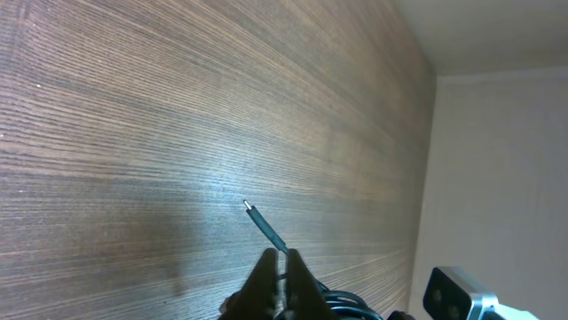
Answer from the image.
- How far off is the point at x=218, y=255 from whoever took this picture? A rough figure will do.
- about 0.27 meters
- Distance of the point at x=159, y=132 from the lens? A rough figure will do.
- about 0.22 meters
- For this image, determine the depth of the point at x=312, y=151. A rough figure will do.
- about 0.38 meters
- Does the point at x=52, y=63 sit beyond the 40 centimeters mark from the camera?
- no
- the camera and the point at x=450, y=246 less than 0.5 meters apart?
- no
